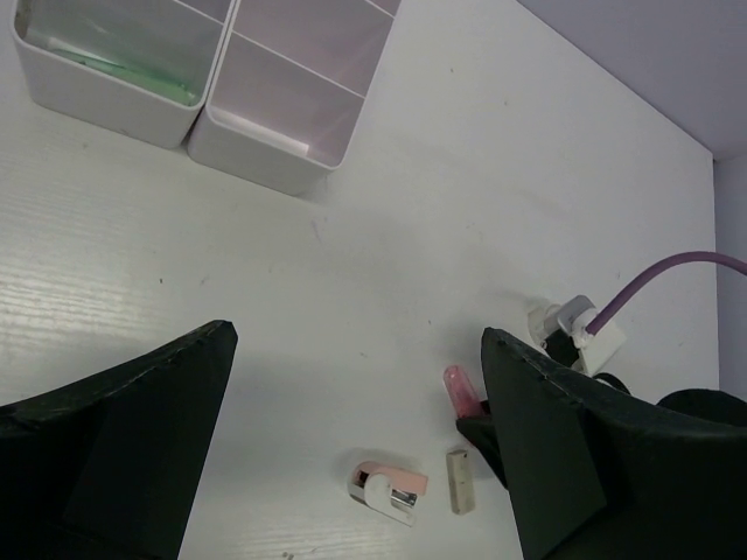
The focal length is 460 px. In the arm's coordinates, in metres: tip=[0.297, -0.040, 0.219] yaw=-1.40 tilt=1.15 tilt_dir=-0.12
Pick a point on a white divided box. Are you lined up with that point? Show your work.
White divided box: at (242, 133)
Spot straight below the gripper: (205, 352)
Gap right in the image: about -0.005 m (measured in the arm's xy plane; from this camera angle, the point appears right of the landing spot)
Gap up in the image: about 0.132 m
Image right, in the arm's axes = (cos(yaw), sin(yaw)) = (cos(-1.40), sin(-1.40)) = (0.170, -0.985)
Image up, in the arm's axes = (-sin(yaw), cos(yaw)) = (0.985, 0.170)
Move = gap right * image right + gap up * image up = -0.005 * (0.170, -0.985) + 0.132 * (0.985, 0.170) = (0.129, 0.027) m
New position = tip + move = (0.297, -0.040) + (0.129, 0.027) = (0.426, -0.013) m
Distance to move = sqrt(0.129^2 + 0.027^2) = 0.132 m
Lined up (within 0.02 m)? 0.132 >= 0.02, so no
